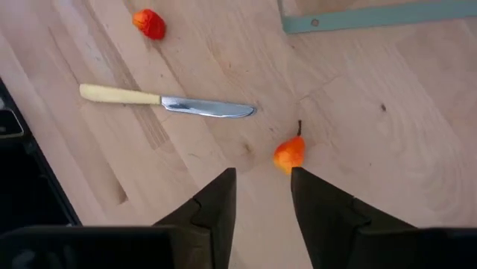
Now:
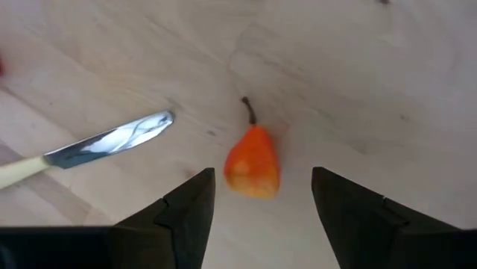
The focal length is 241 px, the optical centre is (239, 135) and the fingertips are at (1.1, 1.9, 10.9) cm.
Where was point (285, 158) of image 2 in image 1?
[307, 159]
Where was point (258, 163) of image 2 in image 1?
[296, 154]
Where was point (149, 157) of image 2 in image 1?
[228, 127]
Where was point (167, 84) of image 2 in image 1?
[260, 93]
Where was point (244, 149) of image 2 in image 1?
[291, 145]
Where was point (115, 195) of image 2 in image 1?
[191, 140]
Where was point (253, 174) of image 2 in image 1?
[291, 159]
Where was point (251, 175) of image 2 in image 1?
[288, 161]
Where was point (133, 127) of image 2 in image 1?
[226, 106]
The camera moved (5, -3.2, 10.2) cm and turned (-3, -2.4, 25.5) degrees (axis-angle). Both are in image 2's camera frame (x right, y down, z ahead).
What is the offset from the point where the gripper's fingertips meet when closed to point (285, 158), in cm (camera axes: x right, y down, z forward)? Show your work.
In image 1: (307, 159)
Lens distortion: small
With the camera's turn undone = (307, 159) rotated by (3, 2.4, -25.5) degrees = (319, 113)
Shift in y = 113 - 158 = -45 px
Pixels from centre = 113 - 135 = -22 px
Depth = (focal length * move down - pixels from centre * move ahead) / shift = (241 * (-3.2) - (-22) * 10.2) / (-45) = (-771.2 - (-224.4)) / (-45) = -546.8 / (-45) = 12.2 cm
Right of the camera = (x - centre x) * depth / focal length = (285 - 239) * 12.2 / 241 = 2.3 cm
Down from the camera = (y - centre y) * depth / focal length = (158 - 135) * 12.2 / 241 = 1.2 cm
From the fingertips = (right, down, depth) - fingertips = (2.3, 1.2, 12.2) - (1.1, 1.9, 10.9) = (1.2, -0.7, 1.3) cm
Is that point where the fingertips would close? maybe
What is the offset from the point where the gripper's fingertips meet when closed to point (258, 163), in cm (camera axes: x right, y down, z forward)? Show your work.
In image 1: (296, 154)
Lens distortion: small
With the camera's turn undone = (296, 154) rotated by (3, 2.4, -25.5) degrees = (306, 113)
Shift in y = 113 - 163 = -50 px
Pixels from centre = 113 - 135 = -22 px
Depth = (focal length * move down - pixels from centre * move ahead) / shift = (241 * (-3.2) - (-22) * 10.2) / (-50) = (-771.2 - (-224.4)) / (-50) = -546.8 / (-50) = 10.9 cm
Right of the camera = (x - centre x) * depth / focal length = (258 - 239) * 10.9 / 241 = 0.9 cm
Down from the camera = (y - centre y) * depth / focal length = (163 - 135) * 10.9 / 241 = 1.3 cm
From the fingertips = (right, down, depth) - fingertips = (0.9, 1.3, 10.9) - (1.1, 1.9, 10.9) = (-0.2, -0.6, 0.0) cm
Is that point where the fingertips would close? yes
